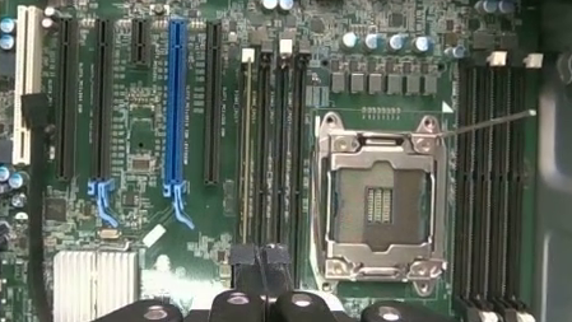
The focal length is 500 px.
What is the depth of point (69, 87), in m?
0.275
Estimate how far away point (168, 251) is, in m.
0.281
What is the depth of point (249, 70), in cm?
26.1
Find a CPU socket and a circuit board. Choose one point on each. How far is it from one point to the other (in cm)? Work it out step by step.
CPU socket: pixel (378, 197), depth ~ 28.0 cm
Circuit board: pixel (237, 7), depth ~ 28.3 cm
Gap across the image ~ 13.3 cm
Depth gap = 28.3 - 28.0 = 0.3 cm
Straight-line distance = sqrt(gap across the image**2 + depth gap**2) = sqrt(13.3**2 + 0.3**2) = 13.3 cm
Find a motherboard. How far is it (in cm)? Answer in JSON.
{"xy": [240, 96], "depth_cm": 28.1}
